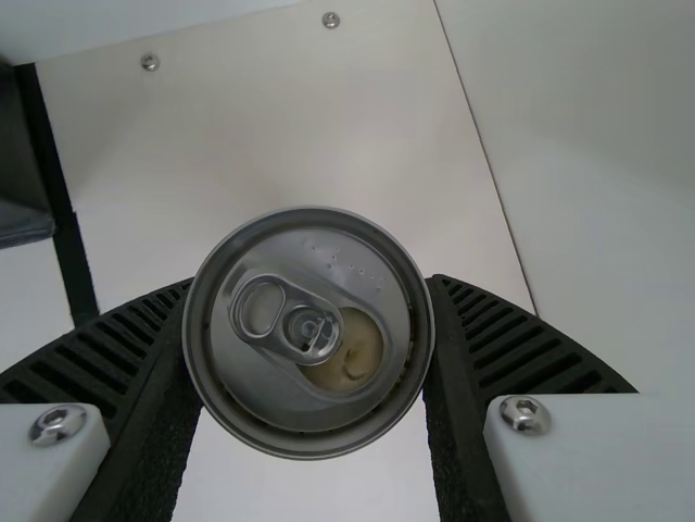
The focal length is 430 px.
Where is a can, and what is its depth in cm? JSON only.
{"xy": [310, 321], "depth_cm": 9.2}
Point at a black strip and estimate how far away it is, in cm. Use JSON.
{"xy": [68, 245], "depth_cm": 29.5}
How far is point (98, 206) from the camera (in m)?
0.299
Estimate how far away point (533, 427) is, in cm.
6.4
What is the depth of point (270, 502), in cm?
28.7
